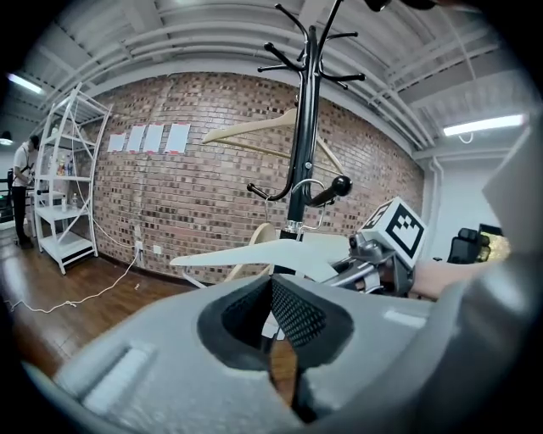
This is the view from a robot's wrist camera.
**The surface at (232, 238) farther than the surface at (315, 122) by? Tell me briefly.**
37.5 inches farther.

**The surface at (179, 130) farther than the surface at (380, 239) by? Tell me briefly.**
32.4 inches farther.

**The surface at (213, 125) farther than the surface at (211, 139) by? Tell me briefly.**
31.6 inches farther.

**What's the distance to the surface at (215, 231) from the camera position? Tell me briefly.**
Maybe 45.3 inches.

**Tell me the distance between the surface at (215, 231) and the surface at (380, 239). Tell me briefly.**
48.3 inches

